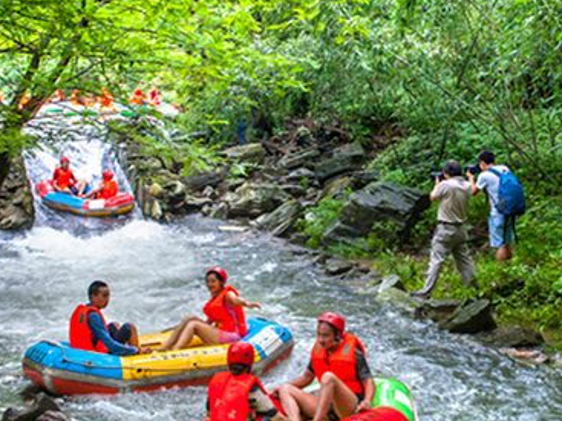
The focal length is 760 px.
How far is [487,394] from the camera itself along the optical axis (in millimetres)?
7042

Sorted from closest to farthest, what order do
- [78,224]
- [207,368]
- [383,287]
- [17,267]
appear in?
[207,368]
[383,287]
[17,267]
[78,224]

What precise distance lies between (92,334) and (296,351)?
8.05 ft

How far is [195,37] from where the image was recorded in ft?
26.7

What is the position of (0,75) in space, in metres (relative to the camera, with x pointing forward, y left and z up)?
(10.14, 3.67, 1.78)

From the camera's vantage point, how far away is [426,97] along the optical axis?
1359 cm

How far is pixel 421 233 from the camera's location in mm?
12750

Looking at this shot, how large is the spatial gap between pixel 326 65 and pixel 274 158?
4.63 metres

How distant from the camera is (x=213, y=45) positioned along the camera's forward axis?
26.8ft

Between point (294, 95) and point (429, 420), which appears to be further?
point (294, 95)

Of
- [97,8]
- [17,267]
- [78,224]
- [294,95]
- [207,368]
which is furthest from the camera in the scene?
[294,95]

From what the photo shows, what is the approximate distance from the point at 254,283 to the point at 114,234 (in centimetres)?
512

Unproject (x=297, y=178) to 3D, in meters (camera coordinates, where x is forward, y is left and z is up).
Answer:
(17.78, -0.41, 0.76)

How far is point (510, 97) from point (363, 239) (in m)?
3.54

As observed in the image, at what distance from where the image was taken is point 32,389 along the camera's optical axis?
7347 millimetres

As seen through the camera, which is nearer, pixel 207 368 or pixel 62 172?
pixel 207 368

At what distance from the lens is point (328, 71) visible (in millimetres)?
15723

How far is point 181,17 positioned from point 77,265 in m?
7.39

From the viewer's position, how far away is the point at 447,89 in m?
13.1

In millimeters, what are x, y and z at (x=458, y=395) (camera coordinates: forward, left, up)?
(7040, -1662, -1722)

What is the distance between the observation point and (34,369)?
730 cm

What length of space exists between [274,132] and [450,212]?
38.4 feet

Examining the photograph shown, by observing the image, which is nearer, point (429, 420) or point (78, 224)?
point (429, 420)
